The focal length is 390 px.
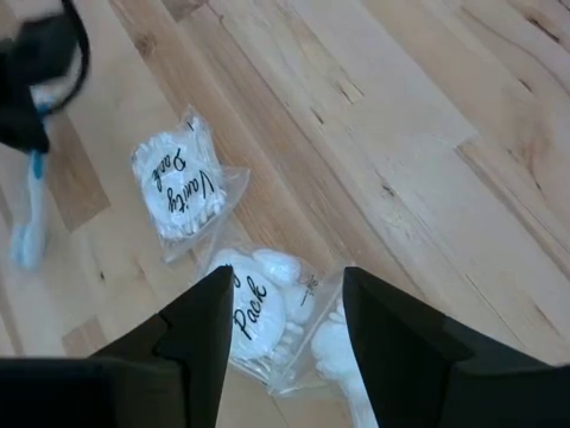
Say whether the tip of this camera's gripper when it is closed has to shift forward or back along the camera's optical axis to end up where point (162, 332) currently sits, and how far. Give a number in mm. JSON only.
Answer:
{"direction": "back", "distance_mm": 44}

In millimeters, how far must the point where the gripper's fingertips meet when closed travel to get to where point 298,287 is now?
143

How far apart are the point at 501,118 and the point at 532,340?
0.486 ft

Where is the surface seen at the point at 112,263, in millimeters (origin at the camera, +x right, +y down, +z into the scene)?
(-142, 40, 302)

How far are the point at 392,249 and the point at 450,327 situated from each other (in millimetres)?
206

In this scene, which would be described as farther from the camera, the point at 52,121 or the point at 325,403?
the point at 52,121

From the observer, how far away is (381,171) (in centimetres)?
28.5

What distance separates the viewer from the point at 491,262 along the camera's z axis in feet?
0.857

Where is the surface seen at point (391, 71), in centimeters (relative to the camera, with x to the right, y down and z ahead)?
(8.0, -10.8, 30.0)

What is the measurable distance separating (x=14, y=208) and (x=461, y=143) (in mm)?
376

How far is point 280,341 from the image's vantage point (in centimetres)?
24.7

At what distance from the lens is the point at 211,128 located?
0.311m

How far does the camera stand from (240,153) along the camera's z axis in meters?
0.306

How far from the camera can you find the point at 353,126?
295 mm

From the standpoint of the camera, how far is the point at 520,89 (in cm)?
28.2

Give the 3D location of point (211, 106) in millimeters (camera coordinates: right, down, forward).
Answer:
(-62, -90, 319)

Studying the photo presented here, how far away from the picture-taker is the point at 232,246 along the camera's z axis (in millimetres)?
285

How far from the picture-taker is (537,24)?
0.290 meters

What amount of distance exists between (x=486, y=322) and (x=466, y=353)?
221 mm

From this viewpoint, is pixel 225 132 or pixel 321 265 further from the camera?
pixel 225 132

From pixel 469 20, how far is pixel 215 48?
201 mm

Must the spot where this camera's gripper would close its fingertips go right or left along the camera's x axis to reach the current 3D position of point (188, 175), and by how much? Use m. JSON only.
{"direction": "left", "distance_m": 0.071}

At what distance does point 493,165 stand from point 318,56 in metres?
0.153

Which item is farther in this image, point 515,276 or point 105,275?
point 105,275

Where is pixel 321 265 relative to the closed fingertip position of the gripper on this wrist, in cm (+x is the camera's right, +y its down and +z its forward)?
(2.4, 1.8, 16.7)

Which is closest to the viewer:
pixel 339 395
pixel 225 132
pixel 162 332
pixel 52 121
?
pixel 162 332

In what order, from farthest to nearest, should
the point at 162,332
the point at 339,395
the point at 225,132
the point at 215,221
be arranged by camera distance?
the point at 225,132
the point at 215,221
the point at 339,395
the point at 162,332
